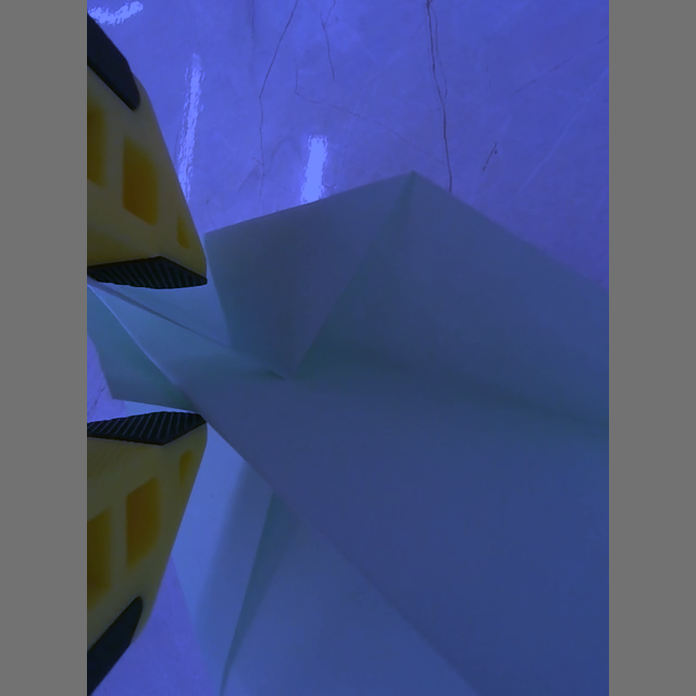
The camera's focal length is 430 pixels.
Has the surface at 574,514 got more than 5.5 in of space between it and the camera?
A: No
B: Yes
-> A
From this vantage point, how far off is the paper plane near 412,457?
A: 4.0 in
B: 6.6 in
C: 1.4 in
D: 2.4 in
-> A
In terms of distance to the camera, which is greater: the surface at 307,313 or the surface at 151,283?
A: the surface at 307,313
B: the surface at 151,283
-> A
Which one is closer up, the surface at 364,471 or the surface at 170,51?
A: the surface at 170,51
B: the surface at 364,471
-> B
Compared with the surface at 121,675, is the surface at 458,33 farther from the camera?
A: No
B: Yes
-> A
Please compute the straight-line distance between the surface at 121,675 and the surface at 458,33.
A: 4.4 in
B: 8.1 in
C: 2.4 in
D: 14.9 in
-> B
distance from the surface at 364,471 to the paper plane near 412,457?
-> 0.5 in
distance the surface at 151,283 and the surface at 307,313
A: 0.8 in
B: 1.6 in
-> B
